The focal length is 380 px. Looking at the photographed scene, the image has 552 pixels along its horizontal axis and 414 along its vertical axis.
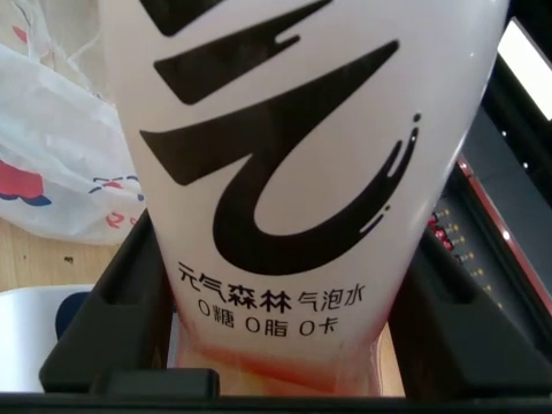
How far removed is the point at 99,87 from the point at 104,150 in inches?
7.18

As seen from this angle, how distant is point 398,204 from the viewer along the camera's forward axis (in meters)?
0.066

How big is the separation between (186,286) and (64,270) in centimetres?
15.8

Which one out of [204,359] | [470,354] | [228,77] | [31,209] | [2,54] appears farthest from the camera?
[31,209]

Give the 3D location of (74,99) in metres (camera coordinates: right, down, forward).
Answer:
(-0.099, -0.053, 0.179)

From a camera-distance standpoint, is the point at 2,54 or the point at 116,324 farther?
the point at 2,54

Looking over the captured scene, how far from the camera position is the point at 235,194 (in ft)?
0.202

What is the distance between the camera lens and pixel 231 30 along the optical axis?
0.156ft

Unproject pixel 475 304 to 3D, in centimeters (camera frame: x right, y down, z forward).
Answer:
(4.2, 2.0, 8.3)

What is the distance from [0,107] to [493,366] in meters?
0.195

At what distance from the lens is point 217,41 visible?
0.048 m

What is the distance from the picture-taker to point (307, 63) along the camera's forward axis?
0.161 feet

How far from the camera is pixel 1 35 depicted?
24.7 cm

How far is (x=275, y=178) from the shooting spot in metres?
0.059

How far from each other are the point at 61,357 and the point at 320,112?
6.1cm

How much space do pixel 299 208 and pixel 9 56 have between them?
165 millimetres

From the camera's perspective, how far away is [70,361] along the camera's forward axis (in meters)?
0.065

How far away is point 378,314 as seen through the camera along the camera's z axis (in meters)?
0.088

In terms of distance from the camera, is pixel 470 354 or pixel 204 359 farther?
pixel 204 359

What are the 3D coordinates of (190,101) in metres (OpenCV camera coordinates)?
(-0.012, -0.015, 0.054)

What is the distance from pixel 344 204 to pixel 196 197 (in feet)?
0.080

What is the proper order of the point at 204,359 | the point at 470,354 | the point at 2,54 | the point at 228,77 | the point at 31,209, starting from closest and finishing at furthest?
the point at 228,77, the point at 470,354, the point at 204,359, the point at 2,54, the point at 31,209

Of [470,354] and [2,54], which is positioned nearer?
[470,354]
